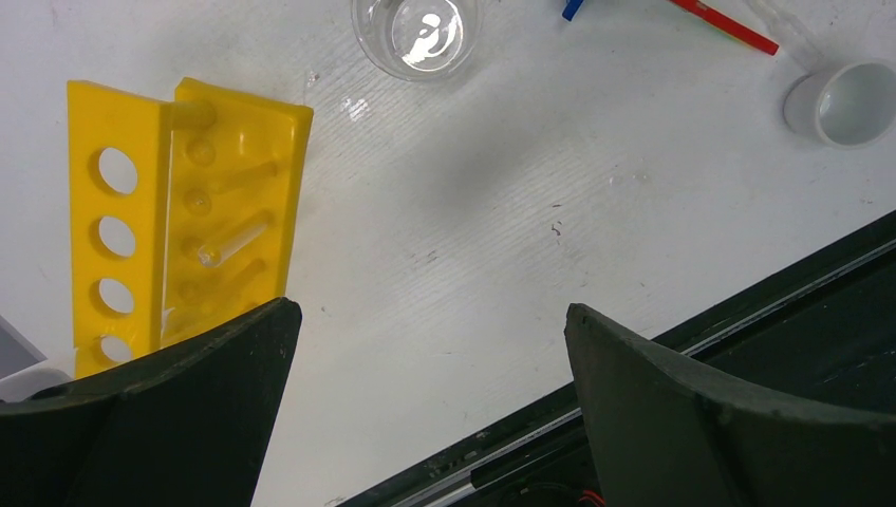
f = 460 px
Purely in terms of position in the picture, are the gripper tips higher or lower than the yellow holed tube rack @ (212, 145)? Lower
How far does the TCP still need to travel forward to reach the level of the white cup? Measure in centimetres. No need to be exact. ~15 cm
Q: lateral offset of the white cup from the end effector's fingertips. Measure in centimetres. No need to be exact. Right: 23 cm
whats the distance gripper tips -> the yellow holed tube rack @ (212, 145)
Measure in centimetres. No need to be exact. ~20 cm
